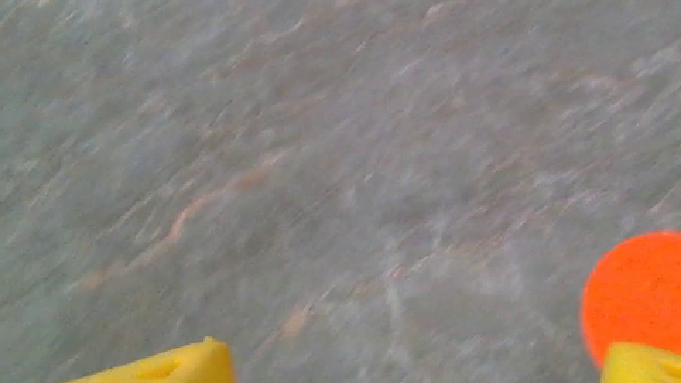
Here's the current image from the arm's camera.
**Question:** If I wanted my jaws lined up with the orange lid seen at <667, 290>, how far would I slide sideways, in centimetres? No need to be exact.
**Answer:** Right: 7 centimetres.

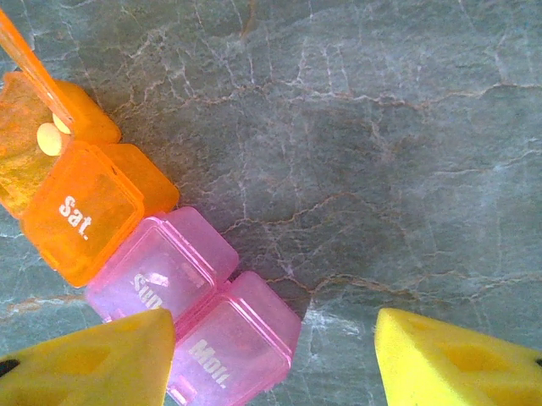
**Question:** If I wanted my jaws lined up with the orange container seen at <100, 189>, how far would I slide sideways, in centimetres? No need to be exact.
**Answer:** Left: 5 centimetres.

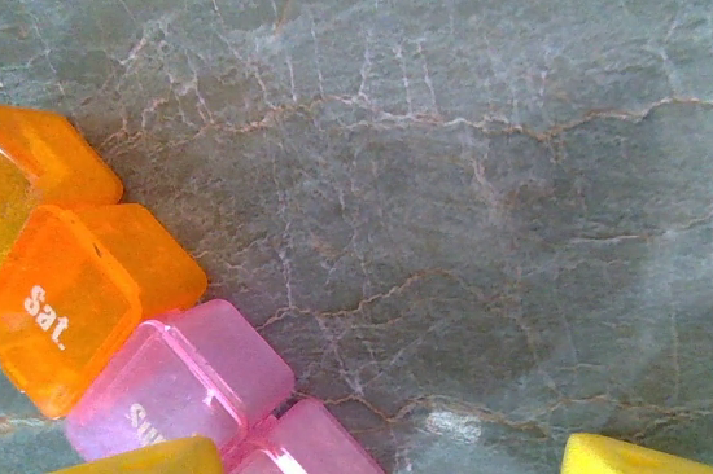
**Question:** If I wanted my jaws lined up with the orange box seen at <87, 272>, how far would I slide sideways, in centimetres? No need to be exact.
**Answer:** Left: 6 centimetres.

